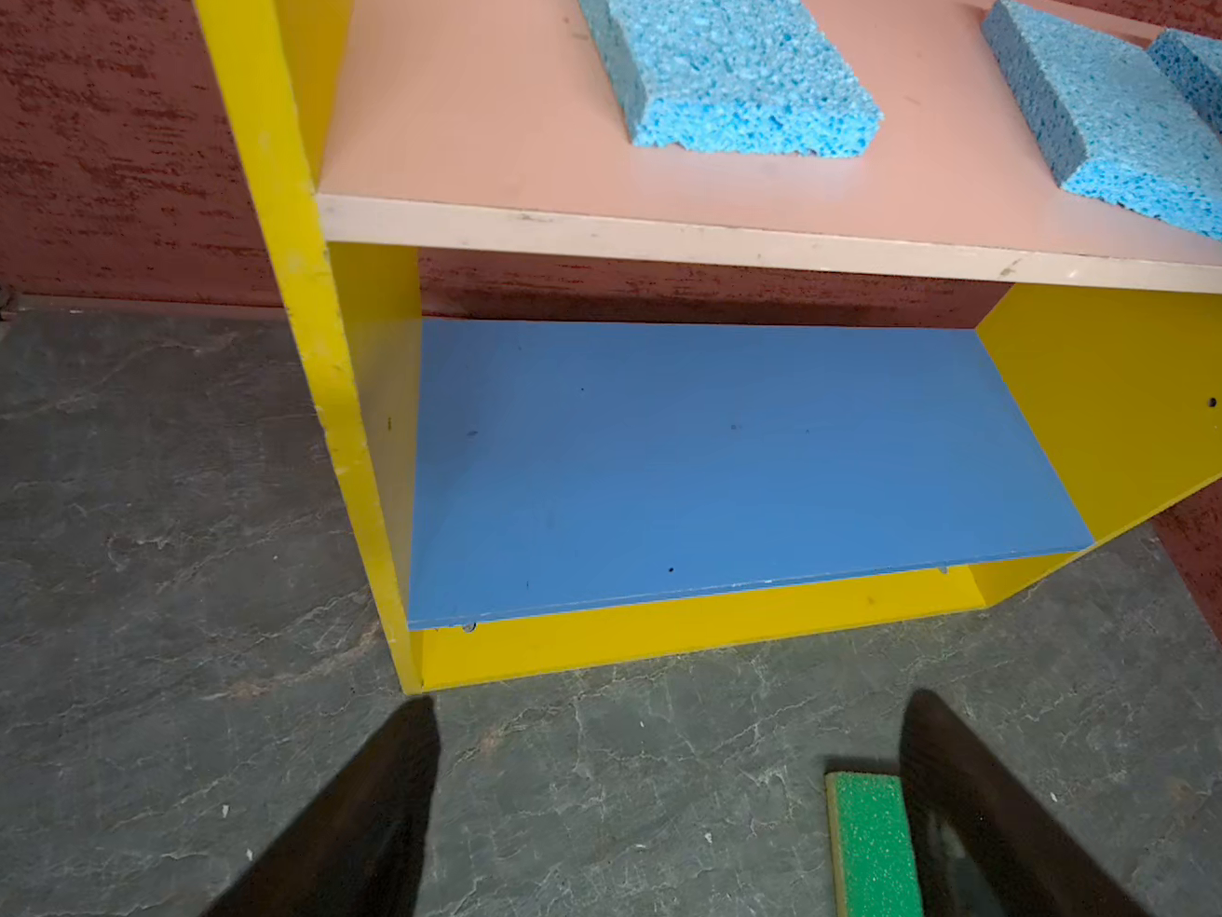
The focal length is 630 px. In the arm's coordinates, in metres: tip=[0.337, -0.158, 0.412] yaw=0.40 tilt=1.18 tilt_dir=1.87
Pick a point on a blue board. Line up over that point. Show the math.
Blue board: pixel (641, 461)
Spot straight below the gripper: (508, 890)
Gap right in the picture ≈ 0.049 m
Gap up in the picture ≈ 0.209 m
Picture right, in the arm's axes = (cos(yaw), sin(yaw)) = (cos(0.40), sin(0.40)) = (0.921, 0.389)
Picture up, in the arm's axes = (-sin(yaw), cos(yaw)) = (-0.389, 0.921)
Move = gap right × picture right + gap up × picture up = 0.049 × (0.921, 0.389) + 0.209 × (-0.389, 0.921) = (-0.036, 0.212) m
Goal = tip + move = (0.337, -0.158) + (-0.036, 0.212) = (0.301, 0.054) m
Distance to move = √((-0.036)² + 0.212²) = 0.215 m
Lined up already (within 0.02 m)? 0.215 ≥ 0.02, so no
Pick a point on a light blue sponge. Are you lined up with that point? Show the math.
Light blue sponge: pixel (727, 74)
Spot straight below the gripper: (508, 890)
Gap right in the picture ≈ 0.014 m
Gap up in the picture ≈ 0.155 m
Picture right, in the arm's axes = (cos(yaw), sin(yaw)) = (cos(0.40), sin(0.40)) = (0.921, 0.389)
Picture up, in the arm's axes = (-sin(yaw), cos(yaw)) = (-0.389, 0.921)
Move = gap right × picture right + gap up × picture up = 0.014 × (0.921, 0.389) + 0.155 × (-0.389, 0.921) = (-0.047, 0.148) m
Goal = tip + move = (0.337, -0.158) + (-0.047, 0.148) = (0.290, -0.010) m
Distance to move = √((-0.047)² + 0.148²) = 0.155 m
Lined up (within 0.02 m)? 0.155 ≥ 0.02, so no
